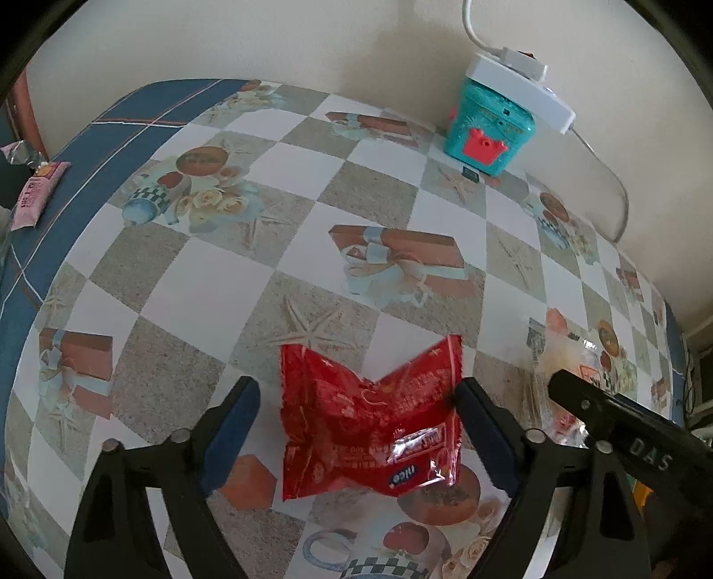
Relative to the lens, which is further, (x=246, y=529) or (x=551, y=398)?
(x=551, y=398)

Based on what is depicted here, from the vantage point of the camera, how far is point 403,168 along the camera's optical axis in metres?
0.224

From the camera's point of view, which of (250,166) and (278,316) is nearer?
(278,316)

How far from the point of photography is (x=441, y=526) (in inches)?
4.37

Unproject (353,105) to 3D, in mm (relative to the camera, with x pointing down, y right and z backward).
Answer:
(-239, -3, -263)

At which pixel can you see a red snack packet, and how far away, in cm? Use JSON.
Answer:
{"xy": [369, 422], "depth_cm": 9.7}

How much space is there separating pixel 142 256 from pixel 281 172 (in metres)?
0.123

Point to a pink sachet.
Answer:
(35, 196)

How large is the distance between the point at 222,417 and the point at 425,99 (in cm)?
36.2

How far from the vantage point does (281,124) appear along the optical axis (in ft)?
0.737

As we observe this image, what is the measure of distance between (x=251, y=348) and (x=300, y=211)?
0.099 metres

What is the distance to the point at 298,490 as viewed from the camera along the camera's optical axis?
0.093 meters

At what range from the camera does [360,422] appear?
97 millimetres

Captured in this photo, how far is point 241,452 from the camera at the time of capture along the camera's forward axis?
113 millimetres

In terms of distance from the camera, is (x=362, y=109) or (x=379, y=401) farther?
(x=362, y=109)

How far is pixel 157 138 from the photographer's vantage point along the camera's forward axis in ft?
0.634

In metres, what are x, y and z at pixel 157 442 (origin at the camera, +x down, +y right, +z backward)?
(0.072, -0.104, -0.102)

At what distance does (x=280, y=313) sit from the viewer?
0.147 m

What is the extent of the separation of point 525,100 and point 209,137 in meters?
0.308

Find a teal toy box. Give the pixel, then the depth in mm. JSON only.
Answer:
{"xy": [488, 129], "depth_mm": 203}
